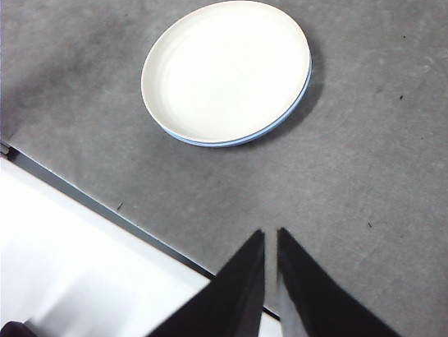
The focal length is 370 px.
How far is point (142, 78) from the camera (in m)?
0.458
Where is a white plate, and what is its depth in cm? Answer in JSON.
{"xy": [226, 71], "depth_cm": 46.1}
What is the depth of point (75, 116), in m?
0.493
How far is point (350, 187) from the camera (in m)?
0.363
